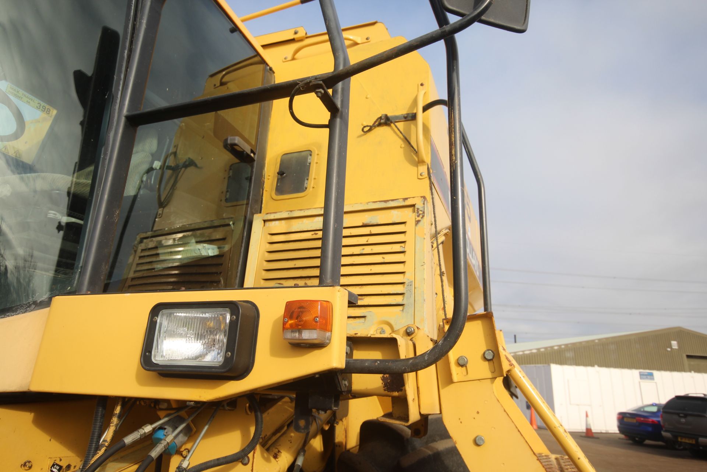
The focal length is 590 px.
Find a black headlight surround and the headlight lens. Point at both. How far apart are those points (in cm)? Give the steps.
Black headlight surround: pixel (233, 342), depth ≈ 108.6 cm
Headlight lens: pixel (191, 336), depth ≈ 113.3 cm
Difference in the image plane ≈ 9.2 cm
Depth difference = 113.3 - 108.6 = 4.7 cm
Straight-line distance = √(difference in the image plane² + depth difference²) = √(9.2² + 4.7²) = 10.3 cm
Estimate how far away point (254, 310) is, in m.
1.129
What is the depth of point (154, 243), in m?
1.579
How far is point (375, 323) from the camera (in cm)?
159.6
